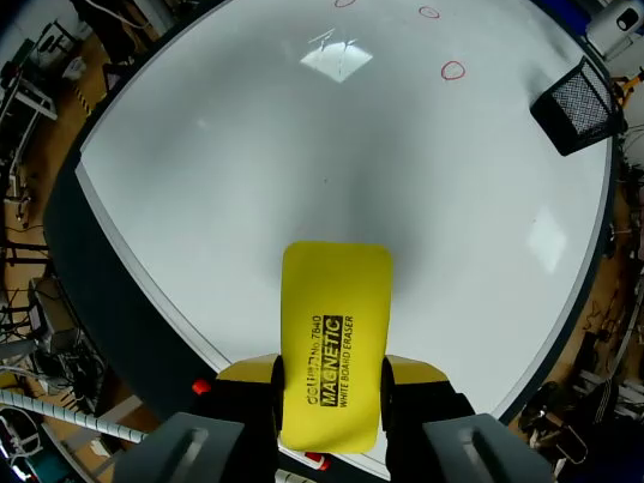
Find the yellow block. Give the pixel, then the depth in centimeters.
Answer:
(335,339), 9.5 centimeters

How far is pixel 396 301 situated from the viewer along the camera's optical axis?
0.178 metres

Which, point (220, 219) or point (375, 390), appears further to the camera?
point (220, 219)

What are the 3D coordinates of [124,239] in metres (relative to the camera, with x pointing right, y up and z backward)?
(-0.194, 0.004, -0.192)

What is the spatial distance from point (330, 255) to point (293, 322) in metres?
0.031

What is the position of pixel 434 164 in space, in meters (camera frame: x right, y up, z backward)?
(0.091, 0.063, -0.185)

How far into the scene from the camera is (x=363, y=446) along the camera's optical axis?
0.285 ft

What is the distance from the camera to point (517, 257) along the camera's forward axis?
0.577ft

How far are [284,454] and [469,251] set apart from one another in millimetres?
245

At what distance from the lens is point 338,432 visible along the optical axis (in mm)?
88

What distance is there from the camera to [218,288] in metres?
0.184

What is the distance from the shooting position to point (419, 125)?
0.188 m

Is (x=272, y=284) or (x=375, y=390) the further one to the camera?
(x=272, y=284)

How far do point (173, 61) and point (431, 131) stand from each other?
0.993ft

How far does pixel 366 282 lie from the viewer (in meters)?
0.101

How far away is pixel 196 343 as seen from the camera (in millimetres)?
182

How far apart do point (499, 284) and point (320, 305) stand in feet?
0.559

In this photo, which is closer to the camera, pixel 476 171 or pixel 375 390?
pixel 375 390
